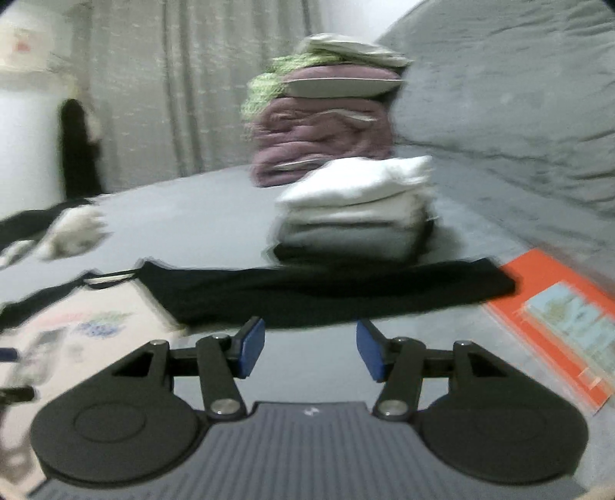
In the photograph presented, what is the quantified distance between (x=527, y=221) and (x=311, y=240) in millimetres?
377

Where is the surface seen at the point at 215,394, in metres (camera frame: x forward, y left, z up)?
(0.064, 0.023, -0.033)

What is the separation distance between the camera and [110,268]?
43.4 cm

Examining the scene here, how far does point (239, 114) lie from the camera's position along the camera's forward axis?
2050 mm

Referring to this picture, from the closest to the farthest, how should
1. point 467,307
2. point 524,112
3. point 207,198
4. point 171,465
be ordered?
point 171,465 < point 467,307 < point 524,112 < point 207,198

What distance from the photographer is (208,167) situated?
2.15m

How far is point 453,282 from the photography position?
0.33 meters

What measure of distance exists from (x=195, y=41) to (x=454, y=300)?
2264 millimetres

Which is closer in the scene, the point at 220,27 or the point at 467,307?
the point at 467,307

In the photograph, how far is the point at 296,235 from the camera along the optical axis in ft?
1.23

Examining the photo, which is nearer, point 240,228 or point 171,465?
point 171,465

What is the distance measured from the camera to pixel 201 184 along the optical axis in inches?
39.78

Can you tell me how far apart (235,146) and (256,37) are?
905mm

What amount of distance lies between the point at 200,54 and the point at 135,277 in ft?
6.66

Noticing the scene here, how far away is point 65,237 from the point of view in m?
0.54

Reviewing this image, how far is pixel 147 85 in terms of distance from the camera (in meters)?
1.63

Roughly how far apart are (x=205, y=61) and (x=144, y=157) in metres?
0.90

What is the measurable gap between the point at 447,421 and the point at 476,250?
16.41 inches

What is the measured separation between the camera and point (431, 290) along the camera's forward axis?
320 millimetres

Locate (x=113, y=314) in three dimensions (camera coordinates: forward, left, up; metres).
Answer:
(0.308, 0.250, -0.072)

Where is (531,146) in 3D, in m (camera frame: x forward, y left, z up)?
(0.370, -0.394, 0.198)

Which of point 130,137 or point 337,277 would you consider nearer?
point 337,277

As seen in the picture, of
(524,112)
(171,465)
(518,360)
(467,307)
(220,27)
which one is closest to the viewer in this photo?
(171,465)
